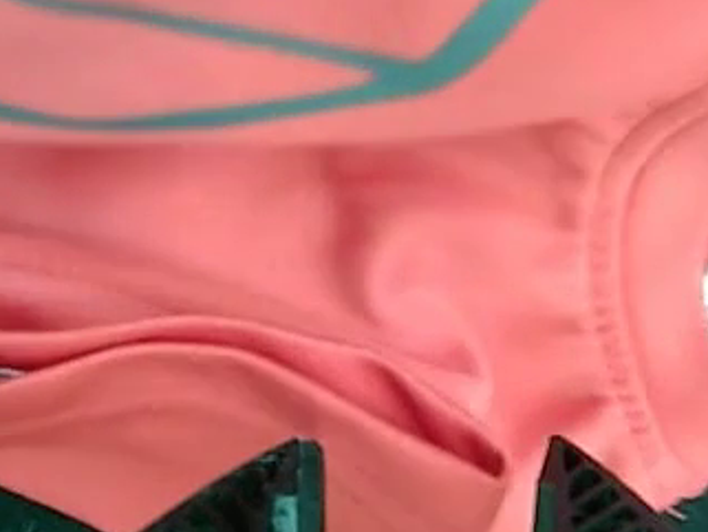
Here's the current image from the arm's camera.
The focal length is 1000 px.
Tell me the distance between the camera and pixel (307, 294).
0.151 meters
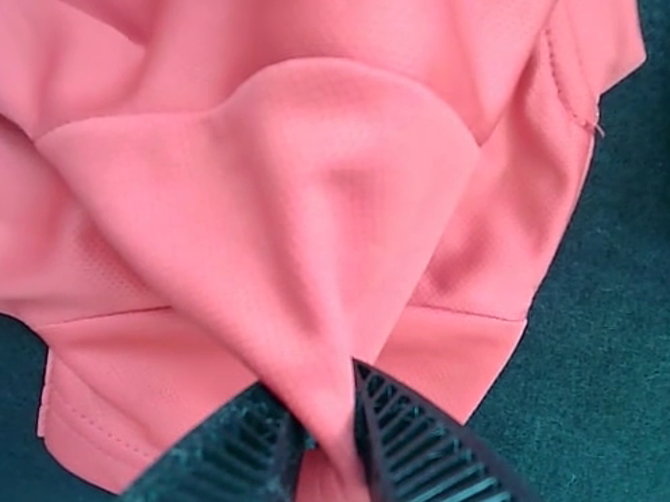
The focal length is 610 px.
Tell me the distance between the camera and pixel (415, 472).
0.094 meters
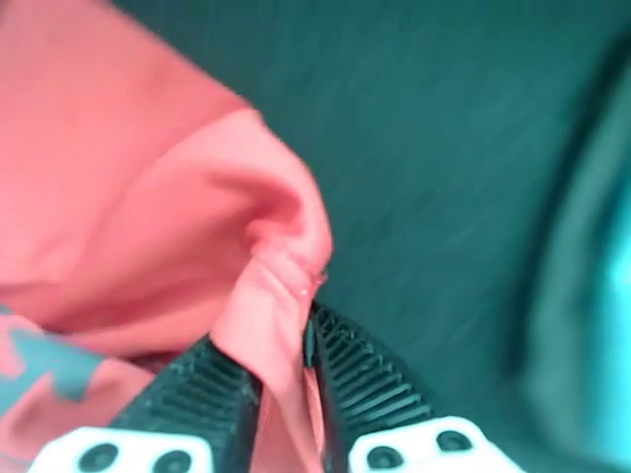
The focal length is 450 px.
Tell me the distance between the camera and pixel (48, 155).
0.146 meters
